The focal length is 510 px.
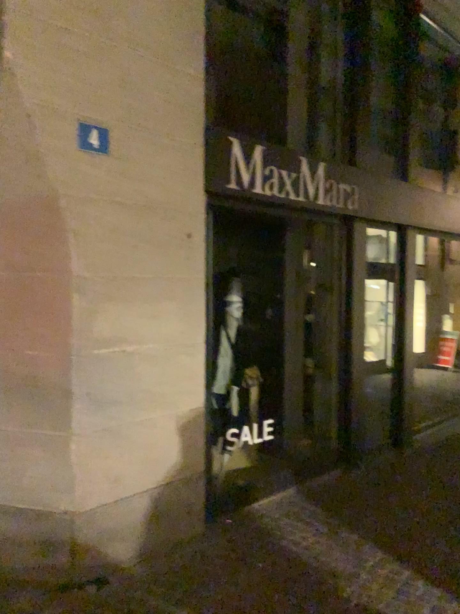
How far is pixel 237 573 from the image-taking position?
3.05 meters

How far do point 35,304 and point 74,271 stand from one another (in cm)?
29

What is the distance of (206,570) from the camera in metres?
3.05

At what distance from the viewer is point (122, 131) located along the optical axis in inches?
119

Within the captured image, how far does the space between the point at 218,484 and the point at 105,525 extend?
1.29 metres

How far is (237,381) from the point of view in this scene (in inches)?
194

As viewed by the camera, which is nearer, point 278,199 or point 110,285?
point 110,285

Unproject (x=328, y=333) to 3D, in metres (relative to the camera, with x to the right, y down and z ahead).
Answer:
(0.96, 0.32, 4.99)

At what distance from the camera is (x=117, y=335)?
10.0 ft

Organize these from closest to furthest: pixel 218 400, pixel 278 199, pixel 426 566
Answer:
pixel 426 566
pixel 278 199
pixel 218 400

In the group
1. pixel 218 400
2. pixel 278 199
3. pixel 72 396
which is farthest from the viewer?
pixel 218 400

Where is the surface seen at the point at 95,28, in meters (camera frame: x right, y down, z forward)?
(-0.74, -1.52, 2.87)

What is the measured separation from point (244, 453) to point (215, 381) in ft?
2.28

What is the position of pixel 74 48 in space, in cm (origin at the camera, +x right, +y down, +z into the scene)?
(-84, -137, 279)

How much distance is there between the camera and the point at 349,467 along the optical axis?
16.3ft

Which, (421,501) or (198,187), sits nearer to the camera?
(198,187)

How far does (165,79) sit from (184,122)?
0.28m

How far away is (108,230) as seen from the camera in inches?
117

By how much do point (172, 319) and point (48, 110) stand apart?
1.43m

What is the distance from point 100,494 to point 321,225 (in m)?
3.12

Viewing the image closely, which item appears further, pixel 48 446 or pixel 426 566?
pixel 426 566

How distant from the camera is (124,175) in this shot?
305 centimetres

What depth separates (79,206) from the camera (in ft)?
9.37
